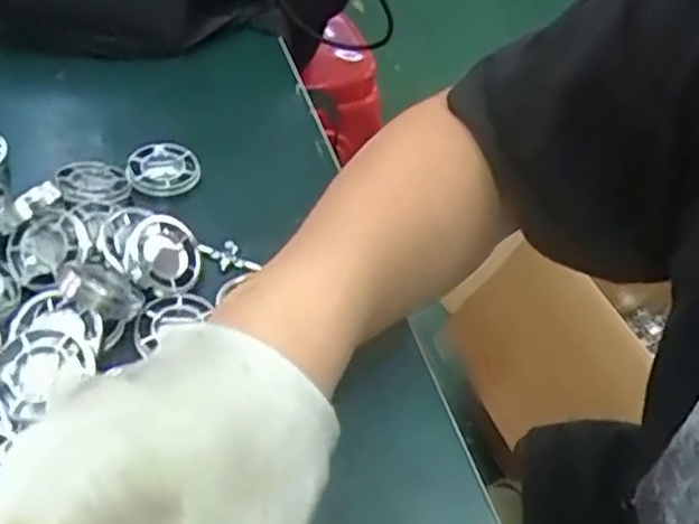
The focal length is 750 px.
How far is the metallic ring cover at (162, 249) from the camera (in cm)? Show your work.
Endpoints: (160, 213), (160, 295)
Physical size ~ 4.0 cm
Size in the image = 295 - 213 = 82 px
Depth = focal length * physical size / size in the image = 750 * 4.0 / 82 = 36.6 cm
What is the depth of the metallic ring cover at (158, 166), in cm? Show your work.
Endpoints: (125, 170), (201, 171)
Physical size ~ 4.4 cm
Size in the image = sqrt((201 - 125)**2 + (171 - 170)**2) = 76 px
Depth = focal length * physical size / size in the image = 750 * 4.4 / 76 = 43.4 cm
